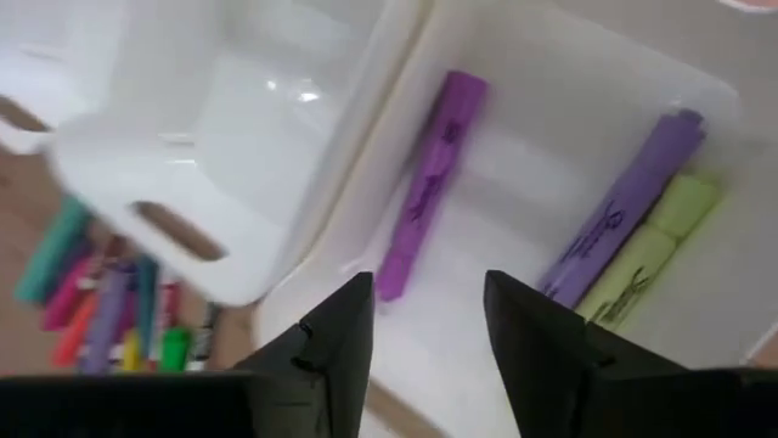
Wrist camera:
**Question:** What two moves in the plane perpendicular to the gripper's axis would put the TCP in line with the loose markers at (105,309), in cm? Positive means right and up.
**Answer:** (-22.9, -11.0)

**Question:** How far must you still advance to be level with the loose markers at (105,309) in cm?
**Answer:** 15.3

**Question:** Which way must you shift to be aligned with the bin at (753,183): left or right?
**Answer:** right

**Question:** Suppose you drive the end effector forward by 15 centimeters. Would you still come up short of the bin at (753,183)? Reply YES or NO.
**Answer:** NO

